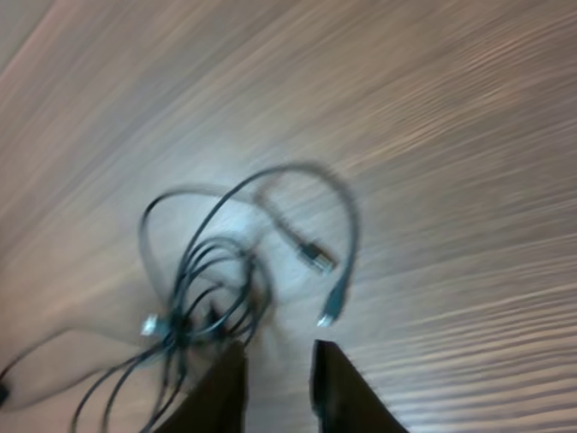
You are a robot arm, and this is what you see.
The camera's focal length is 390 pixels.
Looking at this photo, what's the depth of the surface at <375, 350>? 30.3 cm
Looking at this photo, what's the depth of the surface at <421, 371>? 28.6 cm
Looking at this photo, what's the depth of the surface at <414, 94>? 27.8 cm
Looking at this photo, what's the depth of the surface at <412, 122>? 28.0 cm
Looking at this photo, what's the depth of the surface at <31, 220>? 55.7 cm
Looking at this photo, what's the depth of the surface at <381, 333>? 30.0 cm
